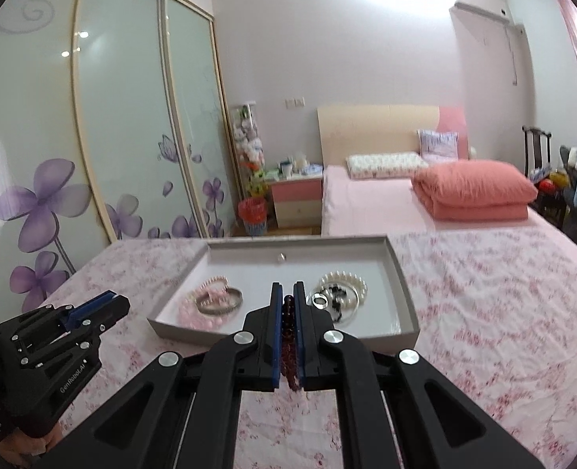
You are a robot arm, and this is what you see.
What distance is the point at 253,228 from the camera at in centimetres? Along the camera's viewing axis, the point at 253,228 is 211.8cm out.
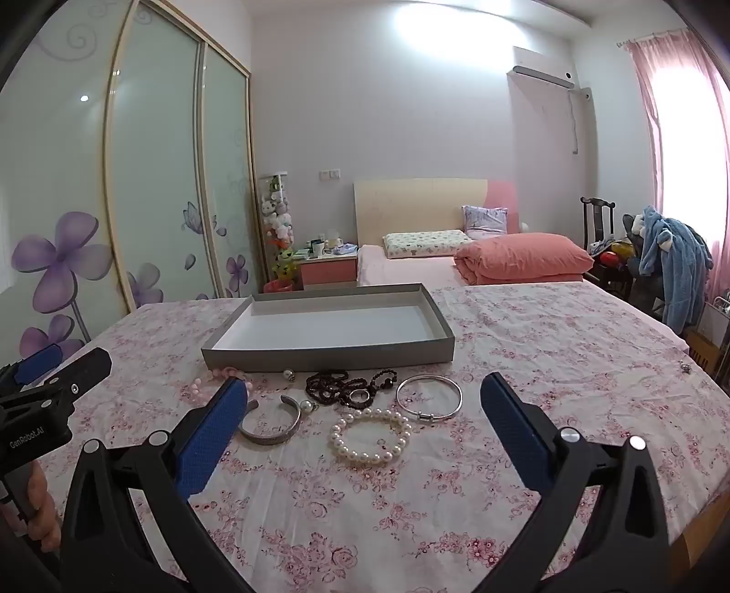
What distance is the point at 465,113 from the camera at in centimetres? Along the camera's viewing axis, the point at 465,113 is 200.0cm out.
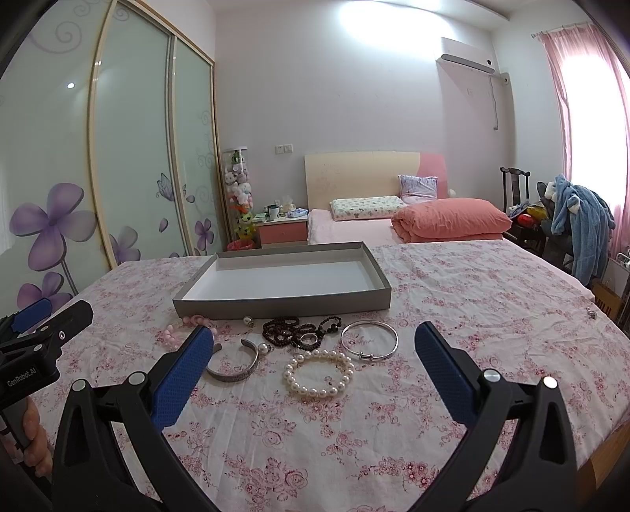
What distance is the point at 424,264 from the camera at in centimetres? Along the camera's viewing axis, the point at 424,264 is 44.7cm out.
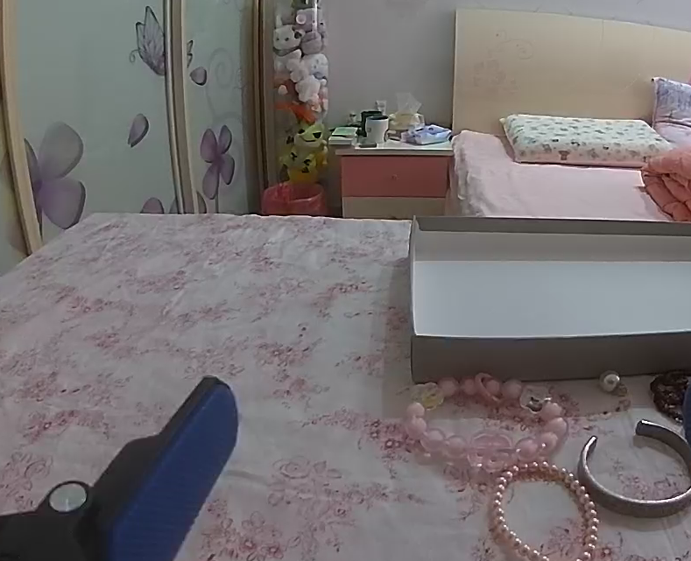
What distance is the point at 620,203 from the camera at in centimetres? Along the camera's viewing axis, the point at 620,203 is 146.6cm out.
